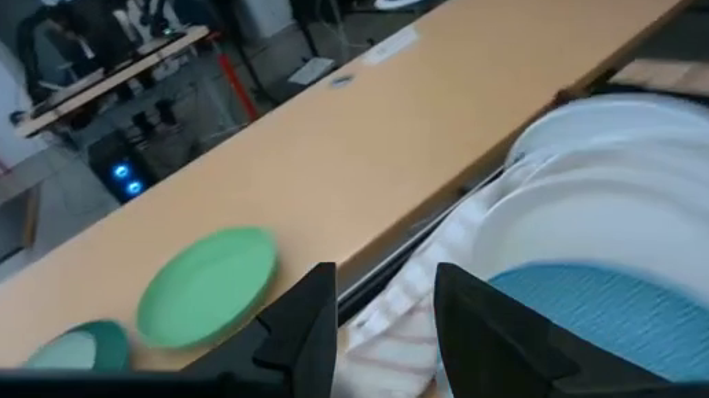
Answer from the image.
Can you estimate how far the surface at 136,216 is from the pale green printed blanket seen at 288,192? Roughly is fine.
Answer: I can't answer that: there isn't a pale green printed blanket in the photo.
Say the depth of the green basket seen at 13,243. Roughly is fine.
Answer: I can't answer that: there isn't a green basket in the photo.
Any bright green plate in view? Yes or no?
Answer: Yes.
